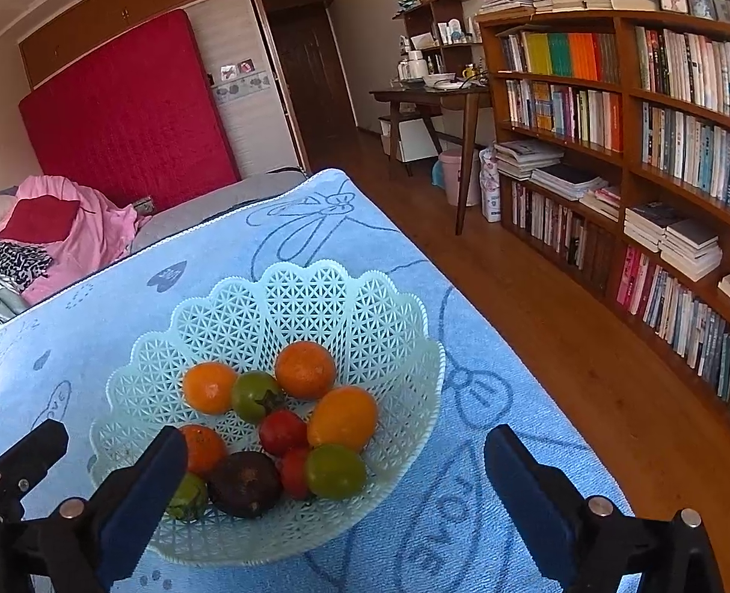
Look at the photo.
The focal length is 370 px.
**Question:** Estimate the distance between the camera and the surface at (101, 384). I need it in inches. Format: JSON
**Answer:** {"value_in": 11.8}

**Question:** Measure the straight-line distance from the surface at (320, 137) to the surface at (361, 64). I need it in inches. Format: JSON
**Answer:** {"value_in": 54.7}

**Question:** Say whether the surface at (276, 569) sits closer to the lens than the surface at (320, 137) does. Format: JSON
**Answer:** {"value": true}

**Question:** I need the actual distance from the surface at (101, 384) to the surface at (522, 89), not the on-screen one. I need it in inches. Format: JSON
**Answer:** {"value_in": 72.1}

